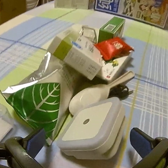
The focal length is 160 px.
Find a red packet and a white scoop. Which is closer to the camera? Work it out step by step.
Red packet: pixel (114, 46), depth ≈ 26.3 cm
White scoop: pixel (88, 97), depth ≈ 20.4 cm
Compare the depths: 20.4 < 26.3
Closer: white scoop
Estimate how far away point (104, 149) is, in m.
0.109
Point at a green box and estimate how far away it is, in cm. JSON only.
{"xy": [112, 28], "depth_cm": 29.4}
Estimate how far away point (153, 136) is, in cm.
19.3
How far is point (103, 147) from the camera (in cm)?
10.8
